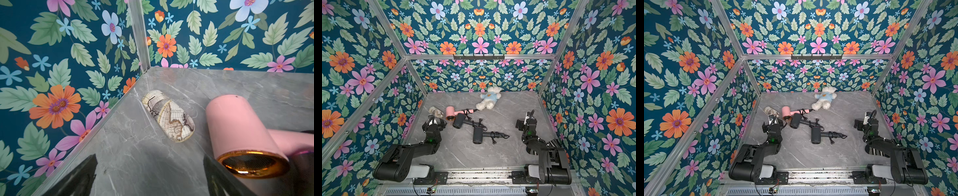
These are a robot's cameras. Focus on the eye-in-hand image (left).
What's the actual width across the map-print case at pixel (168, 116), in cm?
Close to 5.9 centimetres.
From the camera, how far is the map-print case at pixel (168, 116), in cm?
It's roughly 23.4 centimetres from the lens.
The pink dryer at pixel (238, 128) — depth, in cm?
Looks like 15.4 centimetres.
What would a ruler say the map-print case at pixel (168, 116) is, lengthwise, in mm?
I'd guess 152 millimetres.
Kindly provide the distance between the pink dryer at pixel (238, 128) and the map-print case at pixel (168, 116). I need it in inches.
My estimate is 4.6 inches.
